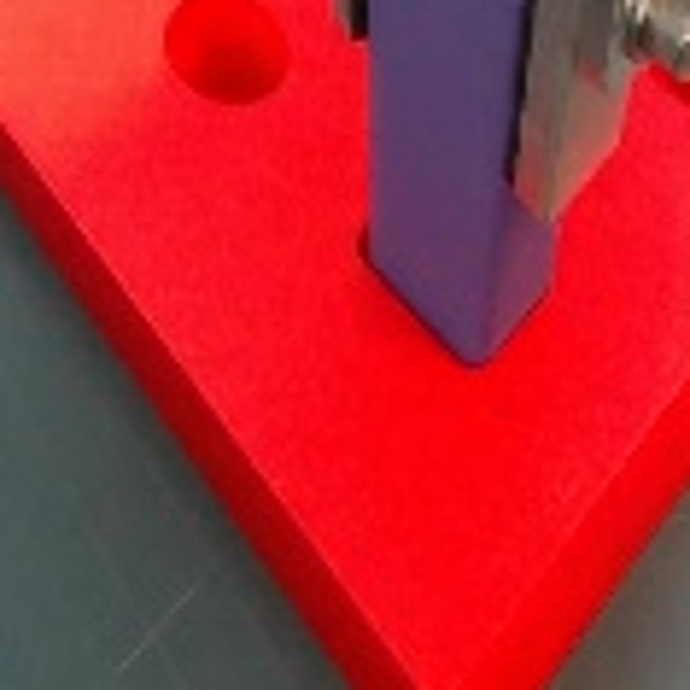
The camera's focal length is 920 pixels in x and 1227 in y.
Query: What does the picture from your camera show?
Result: A purple rectangular peg stands in a slot in a thick red board with a round hole, with metal gripper fingers around the peg and a grey surface below.
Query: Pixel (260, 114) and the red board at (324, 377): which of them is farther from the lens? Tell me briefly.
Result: Pixel (260, 114) lies farther out.
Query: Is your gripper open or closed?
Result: It looks closed around the purple peg.
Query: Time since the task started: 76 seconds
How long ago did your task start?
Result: The task started 76 seconds ago.
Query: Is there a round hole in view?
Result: Yes, there is.
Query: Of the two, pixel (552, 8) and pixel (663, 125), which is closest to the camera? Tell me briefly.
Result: It looks like pixel (552, 8) is nearer.
